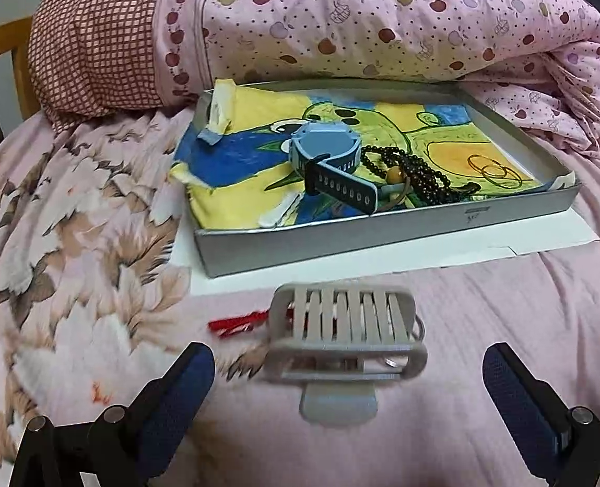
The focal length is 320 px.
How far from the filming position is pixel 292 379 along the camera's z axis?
0.135 metres

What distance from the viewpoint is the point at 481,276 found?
18.4cm

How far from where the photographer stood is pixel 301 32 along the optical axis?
281mm

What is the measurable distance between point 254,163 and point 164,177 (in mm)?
78

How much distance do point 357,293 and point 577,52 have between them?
0.499 meters

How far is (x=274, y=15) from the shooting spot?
263 millimetres

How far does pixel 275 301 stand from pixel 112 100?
14.87 inches

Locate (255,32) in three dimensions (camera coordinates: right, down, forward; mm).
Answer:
(-52, -211, 271)

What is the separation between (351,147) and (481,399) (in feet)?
0.625

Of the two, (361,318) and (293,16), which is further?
(293,16)

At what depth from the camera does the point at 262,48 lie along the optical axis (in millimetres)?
290

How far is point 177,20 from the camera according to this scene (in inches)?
10.32

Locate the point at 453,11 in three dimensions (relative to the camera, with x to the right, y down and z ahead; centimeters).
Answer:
(15.5, -25.9, 25.3)

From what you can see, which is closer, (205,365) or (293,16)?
(205,365)

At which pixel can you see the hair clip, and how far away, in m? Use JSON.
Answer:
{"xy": [344, 341], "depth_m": 0.102}

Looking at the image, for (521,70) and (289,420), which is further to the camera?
(521,70)

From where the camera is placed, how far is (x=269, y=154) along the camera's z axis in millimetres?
282

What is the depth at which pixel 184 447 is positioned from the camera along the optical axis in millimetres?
110
